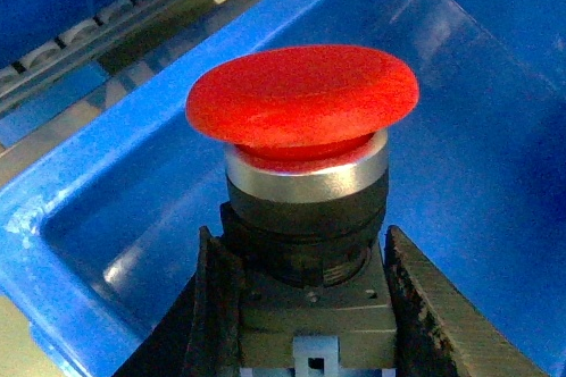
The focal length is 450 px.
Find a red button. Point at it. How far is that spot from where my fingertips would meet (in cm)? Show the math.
Where the fingertips would meet: at (313, 242), depth ≈ 10.0 cm
Red button: at (298, 101), depth ≈ 7.2 cm
Forward = object depth - fingertip depth = 7.2 - 10.0 = -2.8 cm
Right of the fingertips ≈ -0.5 cm
Down from the fingertips ≈ -2.9 cm
Straight-line distance = √(forward² + right² + down²) = √((-2.8)² + (-0.5)² + (-2.9)²) = 4.1 cm
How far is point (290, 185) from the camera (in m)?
0.075
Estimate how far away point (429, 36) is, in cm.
45.9
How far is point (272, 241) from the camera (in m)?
0.080
